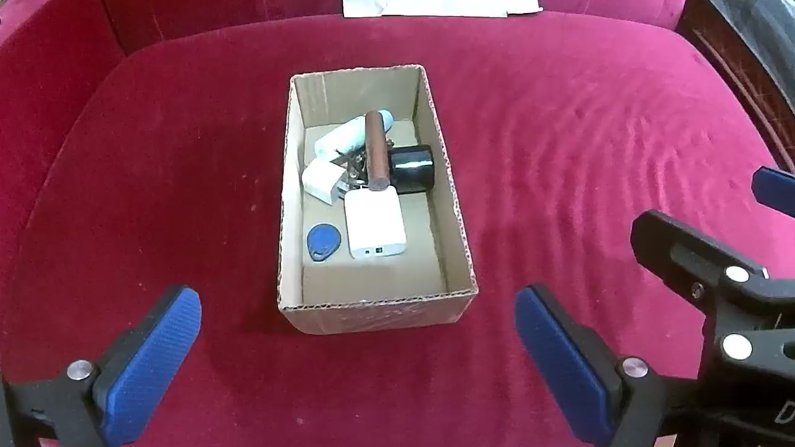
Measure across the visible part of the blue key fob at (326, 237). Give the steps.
Physical size ≈ 3.0 cm
Endpoints: (308, 252), (337, 228)
Size in the image = √((337 - 308)² + (252 - 228)²) = 38 px
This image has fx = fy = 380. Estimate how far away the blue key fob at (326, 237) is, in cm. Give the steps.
Depth = focal length × physical size / size in the image = 380 × 3.0 / 38 = 30.0 cm
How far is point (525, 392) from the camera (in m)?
0.226
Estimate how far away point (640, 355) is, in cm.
22.6
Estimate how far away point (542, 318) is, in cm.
9.1
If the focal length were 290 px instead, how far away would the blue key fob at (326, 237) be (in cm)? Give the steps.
Depth = focal length × physical size / size in the image = 290 × 3.0 / 38 = 22.9 cm
